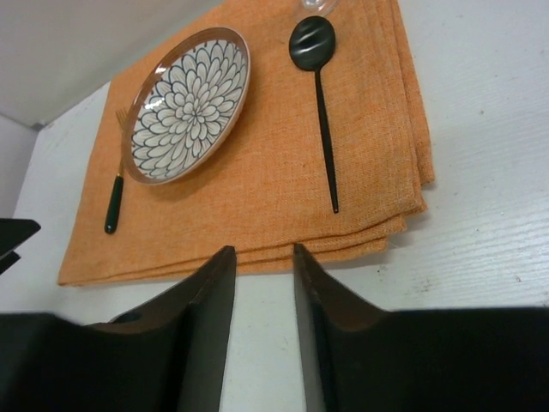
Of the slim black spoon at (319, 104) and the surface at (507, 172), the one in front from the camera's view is the surface at (507, 172).
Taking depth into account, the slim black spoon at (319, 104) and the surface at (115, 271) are 288 millimetres apart.
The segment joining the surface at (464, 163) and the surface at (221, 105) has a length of 261 millimetres.
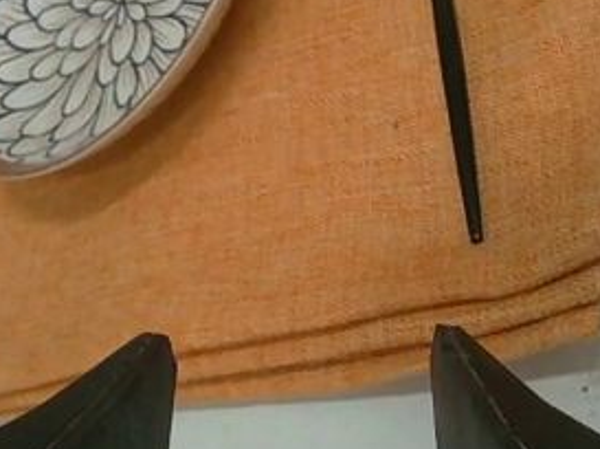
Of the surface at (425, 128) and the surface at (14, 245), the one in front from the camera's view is the surface at (425, 128).
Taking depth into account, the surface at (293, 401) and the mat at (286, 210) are 68 millimetres apart.
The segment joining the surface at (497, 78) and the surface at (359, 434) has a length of 124 millimetres.
